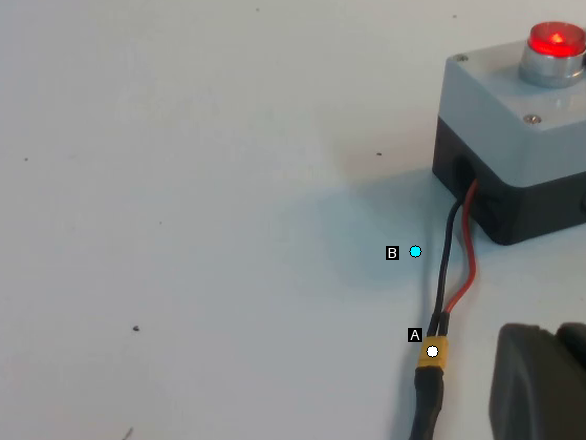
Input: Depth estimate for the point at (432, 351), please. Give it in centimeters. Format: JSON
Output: {"estimate_cm": 25.4}
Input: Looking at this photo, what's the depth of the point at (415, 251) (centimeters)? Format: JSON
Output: {"estimate_cm": 30.9}
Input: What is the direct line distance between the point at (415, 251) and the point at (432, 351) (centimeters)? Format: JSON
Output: {"estimate_cm": 6.6}
